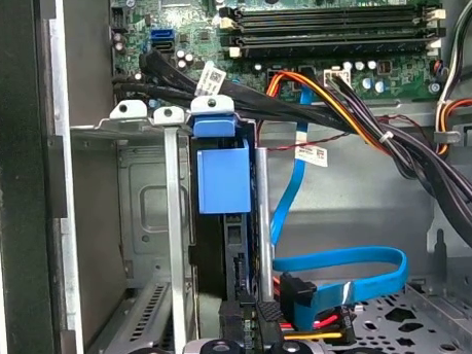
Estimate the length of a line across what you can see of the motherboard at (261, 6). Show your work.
Real size ≈ 24.1 cm
Edges: (112, 6), (439, 6)
Size in the image = 439 − 112 = 327 px
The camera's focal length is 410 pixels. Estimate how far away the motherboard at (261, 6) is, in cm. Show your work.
Depth = focal length × real size ÷ size in the image = 410 × 24.1 ÷ 327 = 30.2 cm
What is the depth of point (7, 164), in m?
0.15
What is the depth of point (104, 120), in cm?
16.9
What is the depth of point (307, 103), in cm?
27.1
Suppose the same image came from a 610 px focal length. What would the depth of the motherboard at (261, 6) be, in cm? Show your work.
Depth = focal length × real size ÷ size in the image = 610 × 24.1 ÷ 327 = 45.0 cm
